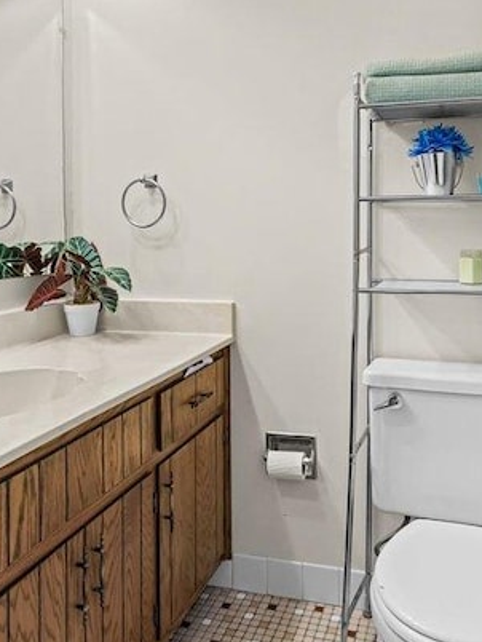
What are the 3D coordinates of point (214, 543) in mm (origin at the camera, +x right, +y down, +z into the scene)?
(-79, 709, 2139)

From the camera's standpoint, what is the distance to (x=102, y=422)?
144 cm

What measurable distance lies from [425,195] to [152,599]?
1271 millimetres

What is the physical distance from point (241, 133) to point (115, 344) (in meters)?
0.78

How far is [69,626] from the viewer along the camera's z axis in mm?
1361

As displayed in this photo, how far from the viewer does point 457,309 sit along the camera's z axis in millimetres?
1904

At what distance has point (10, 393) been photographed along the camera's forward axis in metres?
1.77

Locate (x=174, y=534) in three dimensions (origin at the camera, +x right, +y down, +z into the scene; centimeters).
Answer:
(-18, 58, 183)

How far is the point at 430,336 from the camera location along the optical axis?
1941 millimetres

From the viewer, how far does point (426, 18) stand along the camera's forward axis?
187cm

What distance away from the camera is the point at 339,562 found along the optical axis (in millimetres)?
2158

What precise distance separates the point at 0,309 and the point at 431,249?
1.36 m

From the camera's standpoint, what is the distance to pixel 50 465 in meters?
1.27

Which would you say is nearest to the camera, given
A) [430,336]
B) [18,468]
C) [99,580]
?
[18,468]

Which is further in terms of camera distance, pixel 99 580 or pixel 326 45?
pixel 326 45

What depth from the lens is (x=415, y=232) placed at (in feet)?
6.32

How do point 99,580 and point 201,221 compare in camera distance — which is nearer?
point 99,580

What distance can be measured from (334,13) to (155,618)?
1.79 m

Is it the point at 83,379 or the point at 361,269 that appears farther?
the point at 361,269

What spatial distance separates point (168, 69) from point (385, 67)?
79 cm

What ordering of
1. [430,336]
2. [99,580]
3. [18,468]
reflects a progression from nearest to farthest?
1. [18,468]
2. [99,580]
3. [430,336]

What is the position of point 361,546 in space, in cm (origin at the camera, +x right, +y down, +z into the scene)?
(39, 72, 211)

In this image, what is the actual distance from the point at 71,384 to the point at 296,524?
0.92 metres
